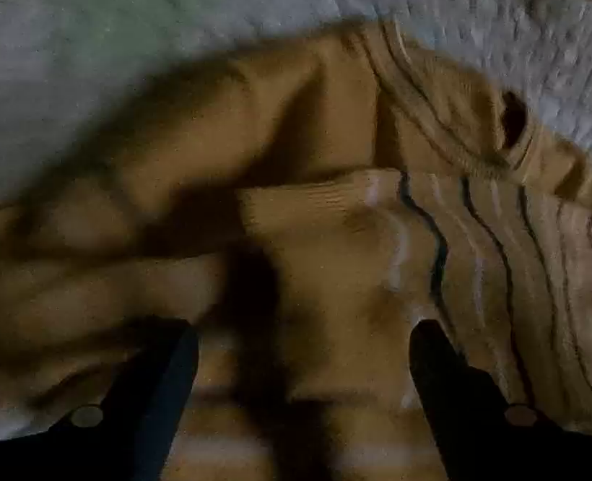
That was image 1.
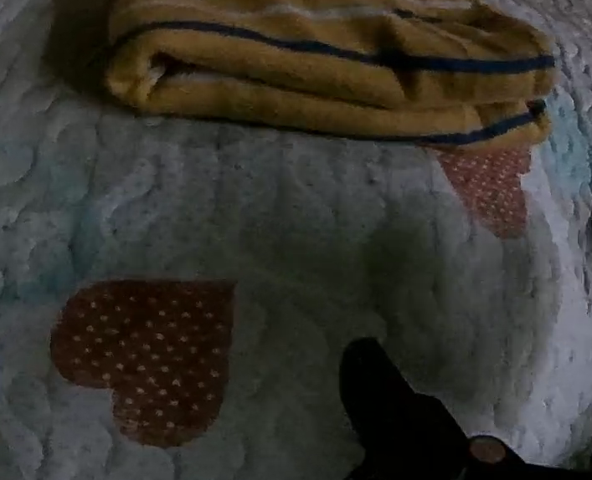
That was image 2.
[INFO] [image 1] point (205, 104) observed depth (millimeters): 175
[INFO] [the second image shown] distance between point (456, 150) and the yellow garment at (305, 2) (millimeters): 98
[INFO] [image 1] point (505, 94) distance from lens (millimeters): 270
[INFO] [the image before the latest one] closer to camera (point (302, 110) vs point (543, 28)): point (302, 110)
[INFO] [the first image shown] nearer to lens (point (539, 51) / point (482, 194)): point (482, 194)
